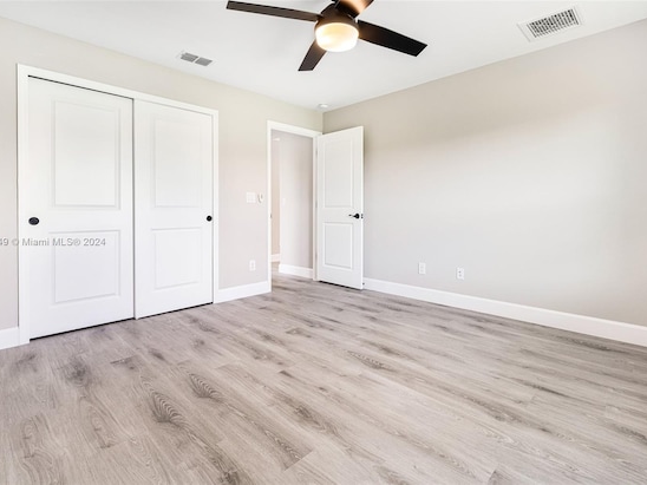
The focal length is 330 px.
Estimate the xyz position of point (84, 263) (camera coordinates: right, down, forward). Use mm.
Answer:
(-2099, 188, 3003)

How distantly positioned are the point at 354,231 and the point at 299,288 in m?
1.09

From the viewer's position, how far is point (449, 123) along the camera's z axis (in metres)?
3.63

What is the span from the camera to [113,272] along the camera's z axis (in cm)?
317

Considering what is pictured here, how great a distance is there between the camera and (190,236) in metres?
3.67

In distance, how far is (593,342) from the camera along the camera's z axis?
262 centimetres

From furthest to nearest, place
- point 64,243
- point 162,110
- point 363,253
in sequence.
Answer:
point 363,253 → point 162,110 → point 64,243

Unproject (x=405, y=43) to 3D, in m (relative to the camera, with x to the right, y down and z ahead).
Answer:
(0.58, -1.40, 2.33)

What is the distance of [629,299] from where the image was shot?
2.62 metres

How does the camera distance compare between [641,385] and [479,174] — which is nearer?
[641,385]

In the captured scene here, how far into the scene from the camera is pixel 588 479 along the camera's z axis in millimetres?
1266

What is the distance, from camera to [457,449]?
1450mm

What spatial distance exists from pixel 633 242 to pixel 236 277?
383 centimetres

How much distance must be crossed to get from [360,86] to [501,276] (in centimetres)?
263

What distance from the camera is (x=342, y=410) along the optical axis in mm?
1747

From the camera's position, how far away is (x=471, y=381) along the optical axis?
203cm

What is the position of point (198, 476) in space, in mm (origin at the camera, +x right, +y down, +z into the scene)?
(-482, 909, 1315)

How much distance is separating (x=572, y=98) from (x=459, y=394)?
2.68 meters

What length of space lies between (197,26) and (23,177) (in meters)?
1.80

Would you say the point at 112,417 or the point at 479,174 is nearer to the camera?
the point at 112,417

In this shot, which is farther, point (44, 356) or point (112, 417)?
point (44, 356)

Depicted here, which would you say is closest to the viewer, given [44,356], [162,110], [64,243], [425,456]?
[425,456]

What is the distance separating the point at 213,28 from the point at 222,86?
116 centimetres
